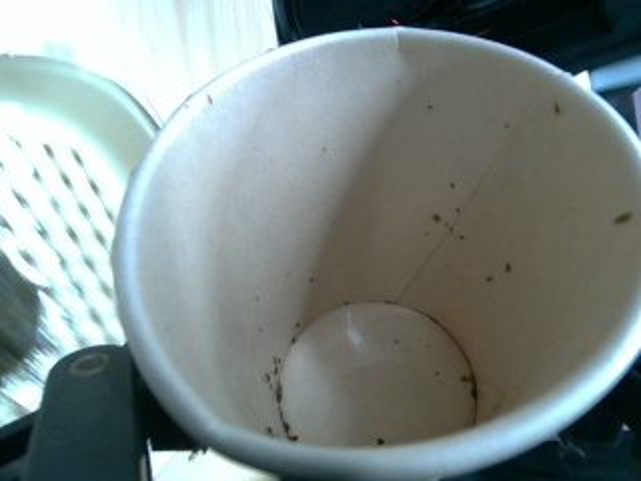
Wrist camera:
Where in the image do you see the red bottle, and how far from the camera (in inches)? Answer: Not visible.
What's the camera depth reading for the spot at (235, 41) in inches? Leave out the unit. Answer: 17.3
I want to know how far the spot at (89, 27) is from the camera. I need it in inches. Leave out the unit. Answer: 12.0
How much is the distance from the spot at (191, 181) to the speckled paper cup at (393, 249) in inches? Leave out the unit. Answer: 3.4
